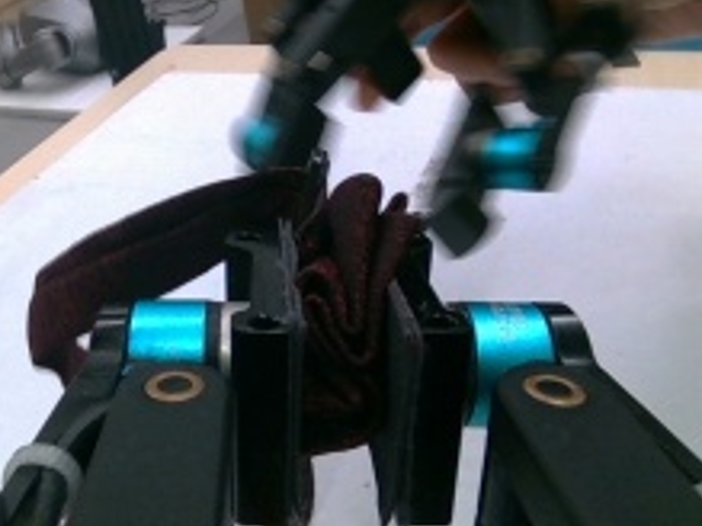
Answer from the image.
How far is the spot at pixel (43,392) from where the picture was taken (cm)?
about 33.2 cm
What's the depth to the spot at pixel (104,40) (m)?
about 1.405 m
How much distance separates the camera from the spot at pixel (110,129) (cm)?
about 55.8 cm
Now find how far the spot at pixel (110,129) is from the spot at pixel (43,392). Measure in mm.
about 290 mm
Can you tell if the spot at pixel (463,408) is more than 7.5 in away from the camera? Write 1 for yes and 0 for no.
0
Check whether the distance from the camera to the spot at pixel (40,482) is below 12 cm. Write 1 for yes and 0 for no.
1
